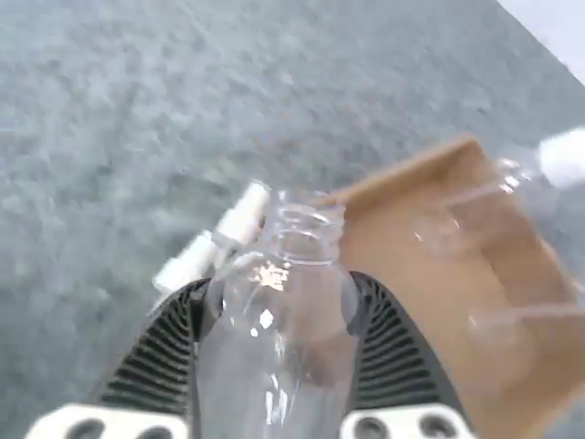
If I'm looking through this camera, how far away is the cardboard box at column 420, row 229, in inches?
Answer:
Around 12.0 inches.
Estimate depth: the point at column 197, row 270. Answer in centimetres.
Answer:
It's about 24.0 centimetres away.
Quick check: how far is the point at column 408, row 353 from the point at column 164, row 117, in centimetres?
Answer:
~23.5 centimetres
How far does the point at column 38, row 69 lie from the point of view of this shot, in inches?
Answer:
That's 10.5 inches.
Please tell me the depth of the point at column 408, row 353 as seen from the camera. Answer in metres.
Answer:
Somewhere near 0.092 metres.
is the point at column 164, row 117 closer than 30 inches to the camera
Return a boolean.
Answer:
True
